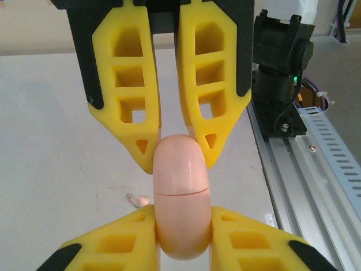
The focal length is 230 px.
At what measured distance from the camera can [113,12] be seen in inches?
2.90

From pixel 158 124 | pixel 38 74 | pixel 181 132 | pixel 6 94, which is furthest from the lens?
pixel 38 74

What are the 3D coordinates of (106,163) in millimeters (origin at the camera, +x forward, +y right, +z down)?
(343, -112, 42)

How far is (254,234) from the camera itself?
0.218 feet

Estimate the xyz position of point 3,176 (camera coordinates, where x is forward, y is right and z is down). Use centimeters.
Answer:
(33.6, -26.3, 6.0)

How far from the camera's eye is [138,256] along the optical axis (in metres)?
0.057

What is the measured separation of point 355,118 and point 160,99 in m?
0.348

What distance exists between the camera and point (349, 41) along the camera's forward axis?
0.590 metres

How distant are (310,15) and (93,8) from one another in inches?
12.61

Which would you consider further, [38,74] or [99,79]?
[38,74]

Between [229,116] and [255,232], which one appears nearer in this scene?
[255,232]

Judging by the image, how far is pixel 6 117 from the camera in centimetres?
44.1

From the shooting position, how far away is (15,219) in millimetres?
285

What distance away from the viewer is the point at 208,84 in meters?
0.084

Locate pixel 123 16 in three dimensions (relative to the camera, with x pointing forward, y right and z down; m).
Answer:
(0.074, -0.019, -0.039)

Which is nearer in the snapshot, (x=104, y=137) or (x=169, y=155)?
(x=169, y=155)

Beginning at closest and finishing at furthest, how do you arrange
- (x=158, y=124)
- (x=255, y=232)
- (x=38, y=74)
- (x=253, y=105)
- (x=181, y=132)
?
(x=255, y=232), (x=158, y=124), (x=181, y=132), (x=253, y=105), (x=38, y=74)

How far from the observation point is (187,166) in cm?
7.4

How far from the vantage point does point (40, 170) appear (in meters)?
0.340

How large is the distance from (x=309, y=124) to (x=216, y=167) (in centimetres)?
18.6

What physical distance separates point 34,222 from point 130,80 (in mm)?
282

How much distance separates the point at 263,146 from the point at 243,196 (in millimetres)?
97
